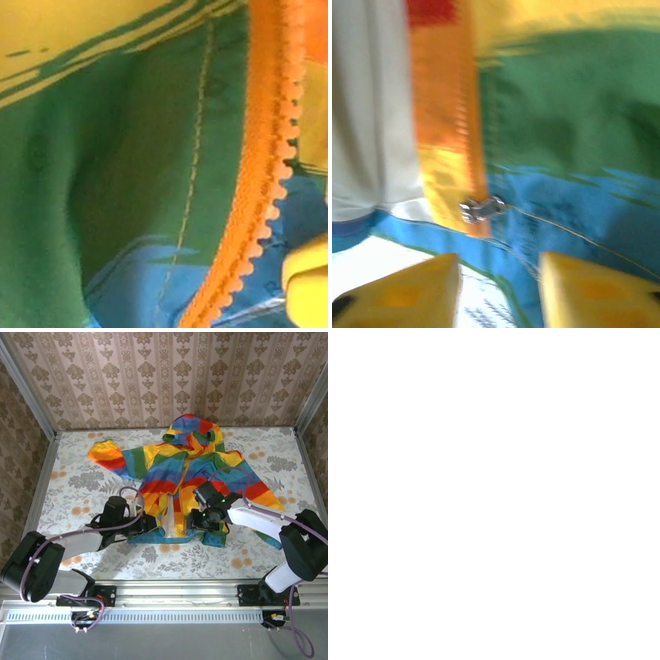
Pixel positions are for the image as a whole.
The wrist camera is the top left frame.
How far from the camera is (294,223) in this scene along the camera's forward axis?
0.248 metres

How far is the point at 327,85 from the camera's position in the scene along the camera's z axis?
312 millimetres

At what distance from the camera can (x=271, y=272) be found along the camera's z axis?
0.226m

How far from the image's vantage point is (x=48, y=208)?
145mm

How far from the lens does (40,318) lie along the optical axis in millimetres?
146

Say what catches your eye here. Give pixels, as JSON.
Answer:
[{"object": "orange zipper teeth", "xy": [269, 105]}]

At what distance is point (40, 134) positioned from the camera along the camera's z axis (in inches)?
5.56

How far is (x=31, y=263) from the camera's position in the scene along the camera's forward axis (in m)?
0.143

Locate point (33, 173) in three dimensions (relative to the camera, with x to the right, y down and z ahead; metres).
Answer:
(-0.032, 0.003, 0.141)

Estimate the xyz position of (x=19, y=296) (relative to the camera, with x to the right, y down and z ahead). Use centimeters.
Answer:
(-3.7, 3.4, 14.2)

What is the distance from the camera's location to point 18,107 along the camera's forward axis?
136 mm
